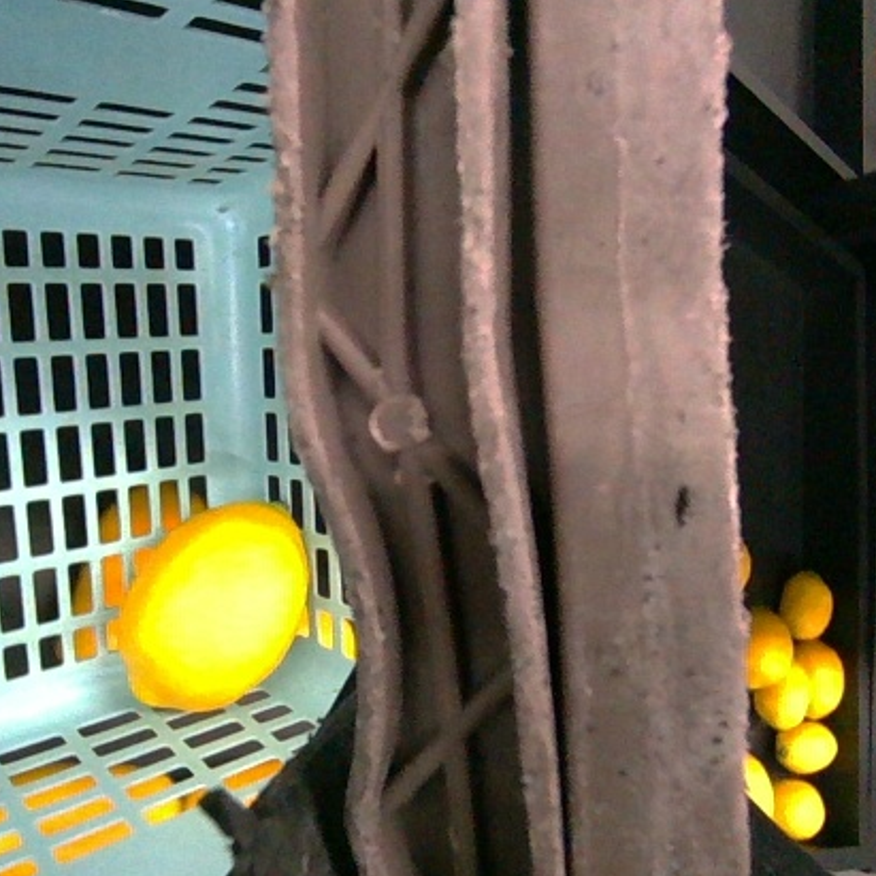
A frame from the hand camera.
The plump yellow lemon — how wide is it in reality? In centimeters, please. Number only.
8.2
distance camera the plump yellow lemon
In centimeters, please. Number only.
32.1
